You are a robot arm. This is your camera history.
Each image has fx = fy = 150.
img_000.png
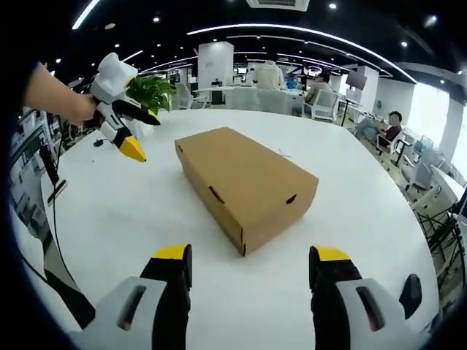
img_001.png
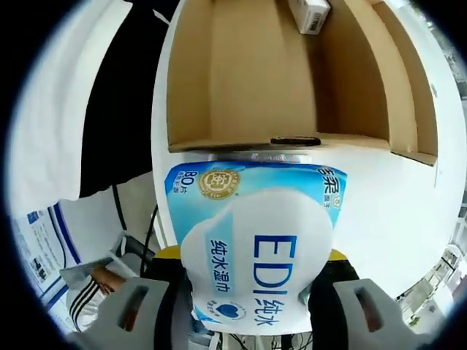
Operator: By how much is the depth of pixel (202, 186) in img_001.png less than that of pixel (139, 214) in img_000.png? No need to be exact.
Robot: 0.21 meters
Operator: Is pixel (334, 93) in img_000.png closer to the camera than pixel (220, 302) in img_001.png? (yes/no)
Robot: no
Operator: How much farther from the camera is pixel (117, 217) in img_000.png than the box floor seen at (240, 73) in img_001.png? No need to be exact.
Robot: 0.11 meters
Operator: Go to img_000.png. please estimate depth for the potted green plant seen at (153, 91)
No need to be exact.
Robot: 0.57 meters
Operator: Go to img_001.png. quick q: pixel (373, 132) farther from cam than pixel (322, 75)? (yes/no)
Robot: no
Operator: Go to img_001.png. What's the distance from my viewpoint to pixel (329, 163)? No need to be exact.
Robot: 0.17 meters
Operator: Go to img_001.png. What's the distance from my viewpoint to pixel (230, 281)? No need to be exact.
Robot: 0.06 meters
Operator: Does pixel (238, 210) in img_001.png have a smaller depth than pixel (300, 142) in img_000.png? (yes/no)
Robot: yes
